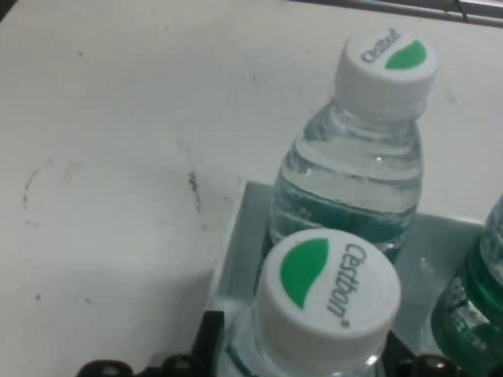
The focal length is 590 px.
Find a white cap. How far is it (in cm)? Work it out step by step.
Pixel: (387, 67)
Edge pixels: (339, 62), (429, 89)
Size in pixels = √((429 − 339)² + (89 − 62)²) = 94 px
Actual size ≈ 3.1 cm
Depth = focal length × actual size ÷ size in pixels = 590 × 3.1 ÷ 94 = 19.5 cm
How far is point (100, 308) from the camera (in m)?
0.355
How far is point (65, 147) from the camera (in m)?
0.450
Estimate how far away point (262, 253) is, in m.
0.286
